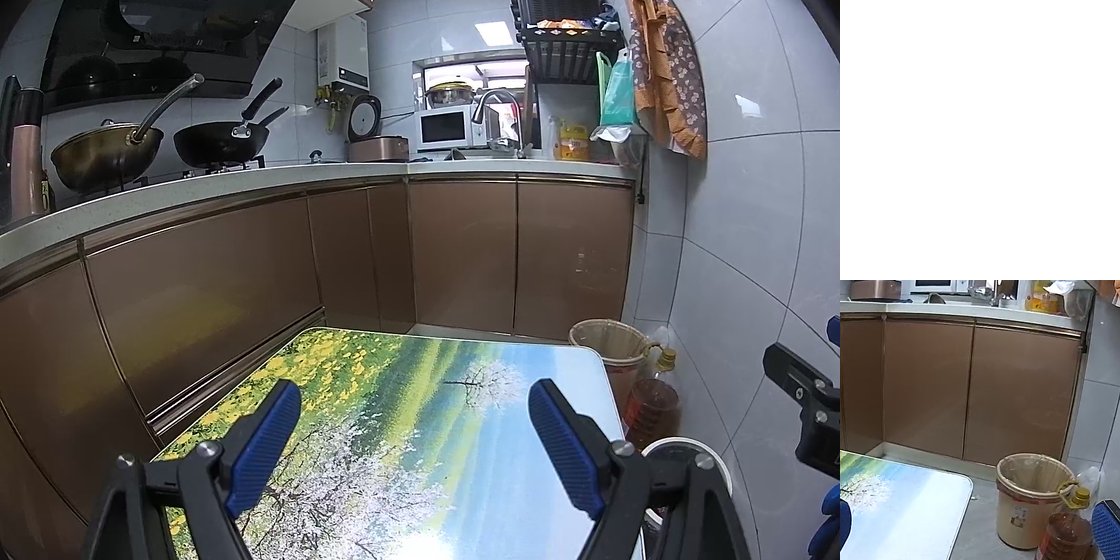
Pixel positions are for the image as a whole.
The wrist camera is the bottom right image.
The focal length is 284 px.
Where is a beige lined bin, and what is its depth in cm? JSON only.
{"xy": [1031, 501], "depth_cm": 82.6}
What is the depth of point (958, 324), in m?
1.153
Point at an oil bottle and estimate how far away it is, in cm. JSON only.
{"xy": [1066, 540], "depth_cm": 70.6}
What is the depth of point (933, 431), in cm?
134.9
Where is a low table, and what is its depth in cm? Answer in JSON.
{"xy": [873, 547], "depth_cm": 34.5}
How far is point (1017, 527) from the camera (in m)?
0.892
